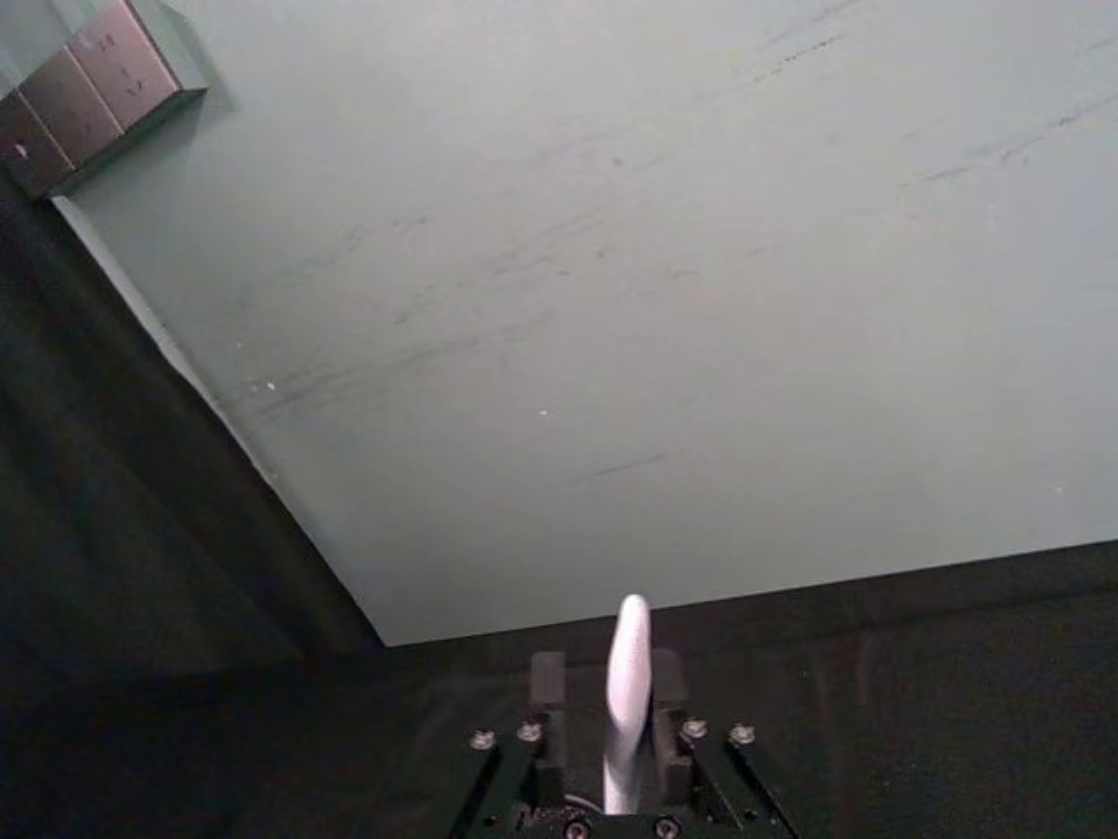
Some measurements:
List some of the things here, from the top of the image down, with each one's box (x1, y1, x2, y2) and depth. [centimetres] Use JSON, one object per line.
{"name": "black cloth", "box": [0, 175, 379, 727], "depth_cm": 84.3}
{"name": "black cloth", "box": [0, 544, 1118, 839], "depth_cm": 31.0}

